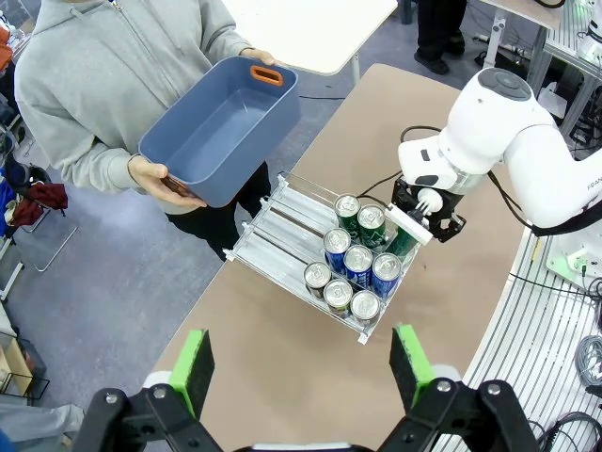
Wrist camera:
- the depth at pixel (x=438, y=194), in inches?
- About 17.8in.
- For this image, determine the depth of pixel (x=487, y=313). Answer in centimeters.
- About 63.8cm.
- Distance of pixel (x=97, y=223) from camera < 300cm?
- Yep.
